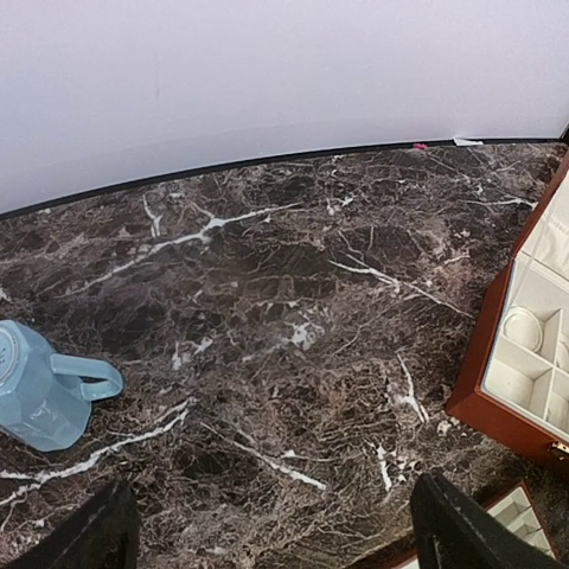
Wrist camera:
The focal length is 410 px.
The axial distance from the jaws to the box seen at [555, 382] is 20.9 centimeters.
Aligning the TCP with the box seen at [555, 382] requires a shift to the right.
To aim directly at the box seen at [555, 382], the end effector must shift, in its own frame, down.
